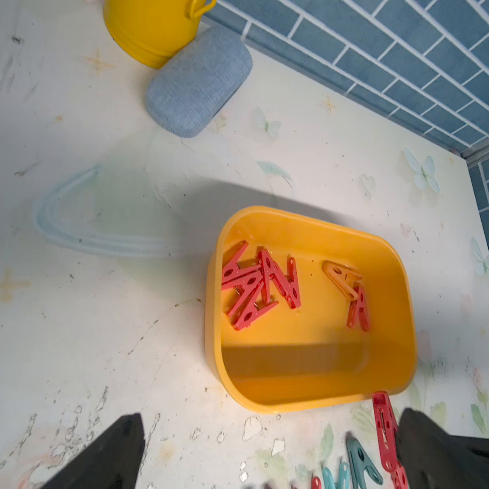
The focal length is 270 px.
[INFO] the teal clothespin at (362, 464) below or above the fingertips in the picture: Below.
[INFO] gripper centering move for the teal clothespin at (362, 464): Right 0.102m and down 0.242m.
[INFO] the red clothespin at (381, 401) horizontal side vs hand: Right.
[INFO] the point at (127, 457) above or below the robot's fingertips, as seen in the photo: Below.
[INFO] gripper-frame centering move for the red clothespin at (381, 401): Right 0.105m and down 0.142m.
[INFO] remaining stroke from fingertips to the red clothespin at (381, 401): 0.113m.
